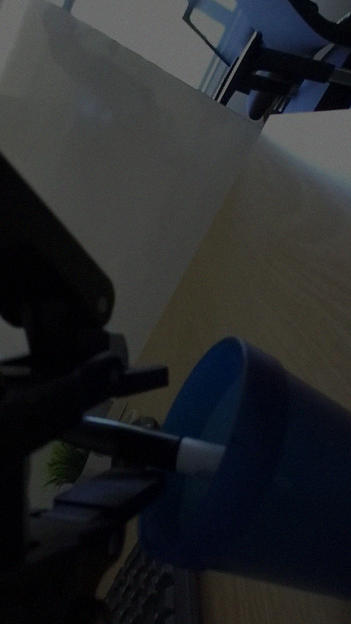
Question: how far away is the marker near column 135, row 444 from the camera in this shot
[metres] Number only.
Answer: 0.160

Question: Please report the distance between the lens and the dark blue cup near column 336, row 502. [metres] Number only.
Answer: 0.133

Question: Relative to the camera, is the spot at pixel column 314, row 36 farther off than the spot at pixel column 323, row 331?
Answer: yes

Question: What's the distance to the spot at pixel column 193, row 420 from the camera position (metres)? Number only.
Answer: 0.192

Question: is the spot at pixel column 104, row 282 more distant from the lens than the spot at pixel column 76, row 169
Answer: no

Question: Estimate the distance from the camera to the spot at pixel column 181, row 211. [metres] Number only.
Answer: 0.990

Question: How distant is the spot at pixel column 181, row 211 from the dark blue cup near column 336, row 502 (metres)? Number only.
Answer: 0.896

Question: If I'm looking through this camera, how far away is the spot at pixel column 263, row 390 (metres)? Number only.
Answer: 0.139

